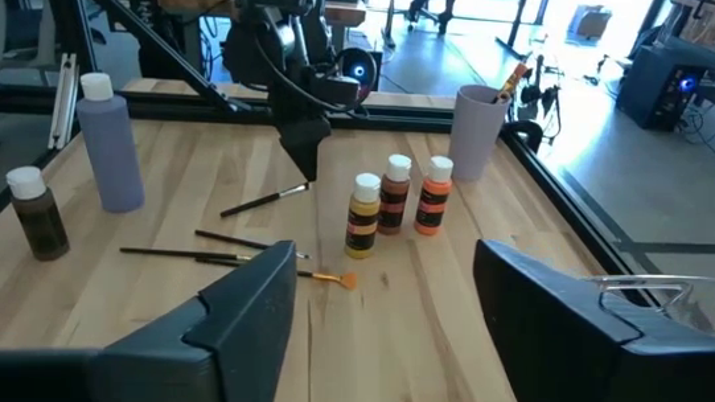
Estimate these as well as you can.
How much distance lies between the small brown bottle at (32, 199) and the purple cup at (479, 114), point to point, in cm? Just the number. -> 53.7
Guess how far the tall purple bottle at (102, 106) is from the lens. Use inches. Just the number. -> 17.9
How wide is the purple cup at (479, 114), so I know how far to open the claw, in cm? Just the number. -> 6.5
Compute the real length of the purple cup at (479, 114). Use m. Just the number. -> 0.147
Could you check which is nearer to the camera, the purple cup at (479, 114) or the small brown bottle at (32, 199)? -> small brown bottle
